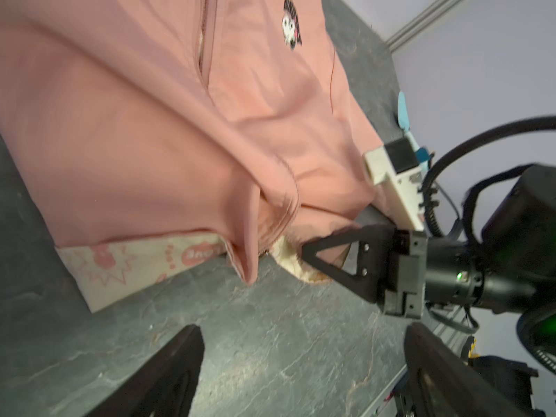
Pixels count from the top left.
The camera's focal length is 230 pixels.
Prompt: What's the distance to the hem located at (x=134, y=263) from the camera position, in centimetres? Reply in plain English.
Response: The depth is 16.1 centimetres.

Prompt: How far do you reckon pixel (x=225, y=225) is from the hem located at (x=134, y=263), in centimetres? Reply in plain English.
Response: About 6.0 centimetres, straight-line.

Prompt: From where the camera stands, is pixel (x=359, y=64) or pixel (x=317, y=163) closer? Reply in plain English.
Response: Pixel (x=317, y=163), it seems.

